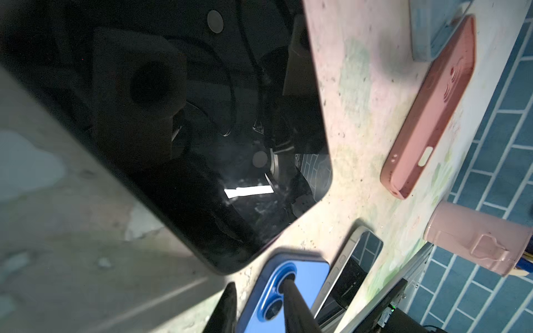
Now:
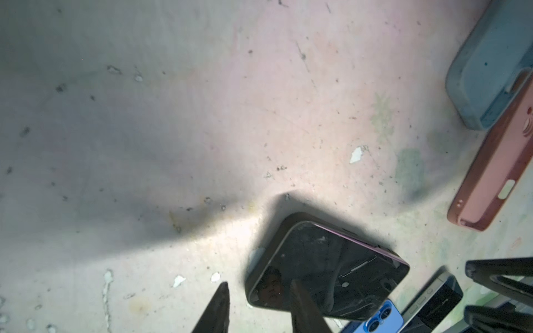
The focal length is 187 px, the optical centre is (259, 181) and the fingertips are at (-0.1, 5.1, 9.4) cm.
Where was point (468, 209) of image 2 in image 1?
[399, 168]
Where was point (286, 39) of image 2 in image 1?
out of view
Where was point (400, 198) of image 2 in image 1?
[340, 126]
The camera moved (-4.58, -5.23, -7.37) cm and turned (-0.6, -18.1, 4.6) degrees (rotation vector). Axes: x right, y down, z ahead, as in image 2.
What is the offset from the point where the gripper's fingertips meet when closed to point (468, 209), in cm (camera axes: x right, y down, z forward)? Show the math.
In image 1: (399, 168)
Lens distortion: small
With the camera's turn undone = (399, 168) rotated by (0.6, 18.1, -4.6) degrees = (523, 142)
Disparity in y = 142 - 209 = -67 px
Pixels from centre = 142 - 181 = -39 px
Depth = (focal length * move down - pixels from centre * move ahead) / disparity = (187 * (-5.23) - (-39) * (-7.37)) / (-67) = (-978.01 - 287.43) / (-67) = -1265.44 / (-67) = 18.9 cm
Right of the camera: about 21.2 cm
Down from the camera: about 2.5 cm
Offset = (right, down, depth) - fingertips = (21.2, 2.5, 18.9) - (-0.1, 5.1, 9.4) = (21.3, -2.6, 9.5) cm
Between the fingers? no
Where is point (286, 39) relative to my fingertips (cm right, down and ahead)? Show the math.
In image 1: out of view, so can't triangulate
Depth: about 10.0 cm
Right of the camera: about 1.5 cm
Down from the camera: about -7.1 cm
Offset = (right, down, depth) - fingertips = (1.5, -7.1, 10.0) - (-0.1, 5.1, 9.4) = (1.6, -12.2, 0.6) cm
Between the fingers? no
